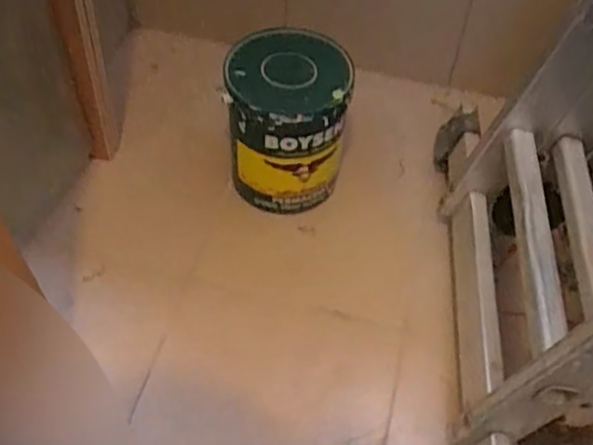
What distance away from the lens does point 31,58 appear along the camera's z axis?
93.0cm

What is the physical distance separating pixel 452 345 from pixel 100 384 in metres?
0.44

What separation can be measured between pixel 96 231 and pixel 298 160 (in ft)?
1.02

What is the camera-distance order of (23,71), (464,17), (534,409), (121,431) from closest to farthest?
(534,409)
(121,431)
(23,71)
(464,17)

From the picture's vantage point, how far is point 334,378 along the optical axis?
2.678 ft

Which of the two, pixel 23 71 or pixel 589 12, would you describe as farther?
pixel 23 71

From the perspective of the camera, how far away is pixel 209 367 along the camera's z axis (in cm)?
81.4

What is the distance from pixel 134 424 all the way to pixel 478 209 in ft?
1.71

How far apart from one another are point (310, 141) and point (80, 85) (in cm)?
37.9

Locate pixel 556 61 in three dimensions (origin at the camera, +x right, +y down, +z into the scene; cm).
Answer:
(29.0, -18.0, 72.9)

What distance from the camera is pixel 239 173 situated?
3.061 feet

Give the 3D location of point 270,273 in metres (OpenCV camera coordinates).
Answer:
(-0.036, 0.069, 0.885)

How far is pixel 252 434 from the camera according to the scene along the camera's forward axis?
0.77m

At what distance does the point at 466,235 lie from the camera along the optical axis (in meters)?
0.90

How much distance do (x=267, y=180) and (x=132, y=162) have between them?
1.242 ft

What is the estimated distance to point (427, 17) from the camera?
1.07 metres

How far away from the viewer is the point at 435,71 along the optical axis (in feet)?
4.09

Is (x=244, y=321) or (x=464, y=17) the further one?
(x=464, y=17)

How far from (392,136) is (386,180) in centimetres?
7.5

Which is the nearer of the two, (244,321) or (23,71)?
(244,321)

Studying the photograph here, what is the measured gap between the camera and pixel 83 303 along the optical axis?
850 mm

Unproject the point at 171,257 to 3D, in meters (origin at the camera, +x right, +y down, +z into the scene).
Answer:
(-0.176, 0.049, 0.915)

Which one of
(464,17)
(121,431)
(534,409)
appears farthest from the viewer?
(464,17)
